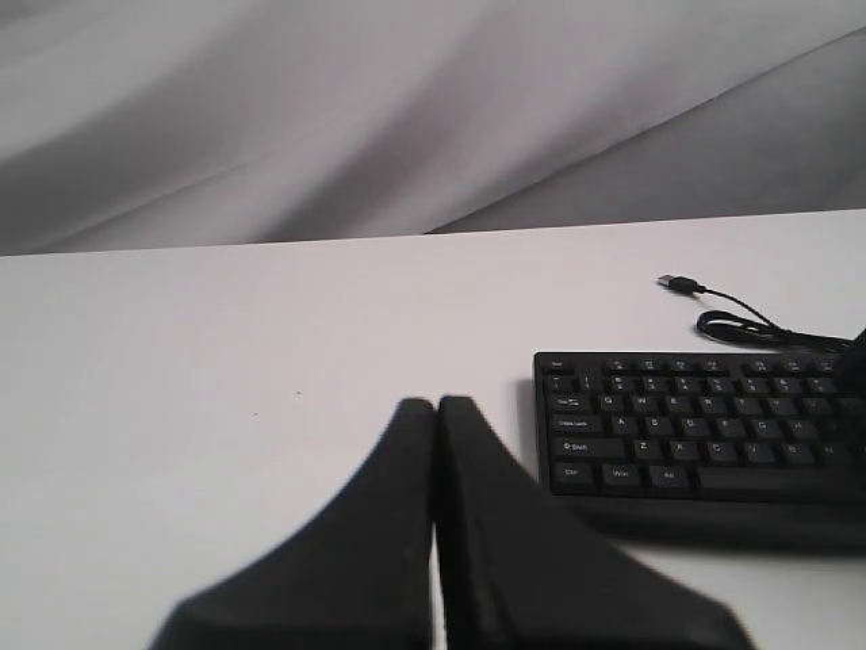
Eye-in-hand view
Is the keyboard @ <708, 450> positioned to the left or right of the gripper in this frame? right
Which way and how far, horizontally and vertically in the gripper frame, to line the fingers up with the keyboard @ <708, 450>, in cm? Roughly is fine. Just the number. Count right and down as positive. (14, 13)
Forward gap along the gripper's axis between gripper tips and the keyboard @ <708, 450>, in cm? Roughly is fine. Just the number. 20
